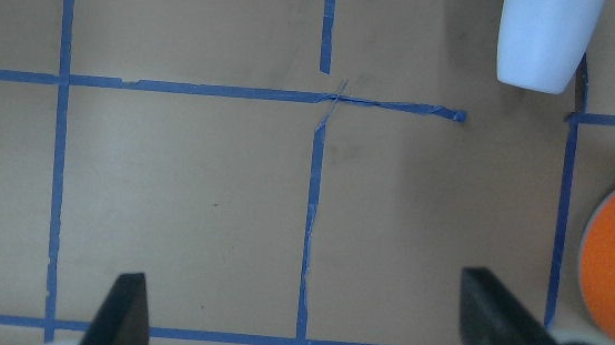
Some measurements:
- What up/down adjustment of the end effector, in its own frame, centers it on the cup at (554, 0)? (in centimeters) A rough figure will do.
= up by 11
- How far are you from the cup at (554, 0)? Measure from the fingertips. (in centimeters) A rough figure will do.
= 36
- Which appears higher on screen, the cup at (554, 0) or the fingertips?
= the cup at (554, 0)
